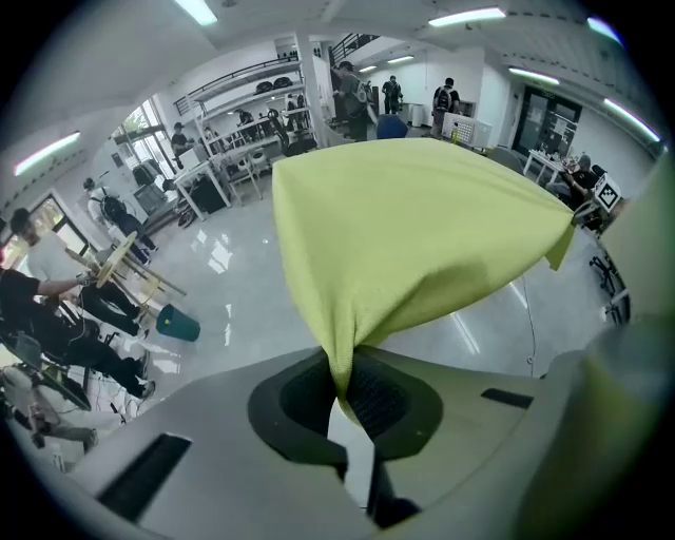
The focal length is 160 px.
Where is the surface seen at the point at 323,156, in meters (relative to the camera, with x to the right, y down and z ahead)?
(-0.063, -0.444, 0.559)

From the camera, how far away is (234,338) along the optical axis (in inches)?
44.34

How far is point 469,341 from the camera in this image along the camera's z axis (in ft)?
2.927

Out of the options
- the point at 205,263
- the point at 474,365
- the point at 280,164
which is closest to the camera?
the point at 280,164

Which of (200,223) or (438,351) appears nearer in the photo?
(438,351)

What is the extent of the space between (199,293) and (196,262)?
0.628 m

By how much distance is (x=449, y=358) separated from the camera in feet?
2.858

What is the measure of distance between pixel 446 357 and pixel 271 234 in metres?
2.067

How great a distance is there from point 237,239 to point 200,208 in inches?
69.09

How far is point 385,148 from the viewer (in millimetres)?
575

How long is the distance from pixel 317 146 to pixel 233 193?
215.5cm

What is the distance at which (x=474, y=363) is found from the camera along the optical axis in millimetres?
808

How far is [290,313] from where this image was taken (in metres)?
1.220

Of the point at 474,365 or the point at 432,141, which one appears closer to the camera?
the point at 432,141

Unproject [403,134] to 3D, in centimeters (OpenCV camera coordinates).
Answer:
(96.1, -200.7, 189.1)

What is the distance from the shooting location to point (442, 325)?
1.002m

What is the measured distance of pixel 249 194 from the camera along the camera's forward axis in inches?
104.30
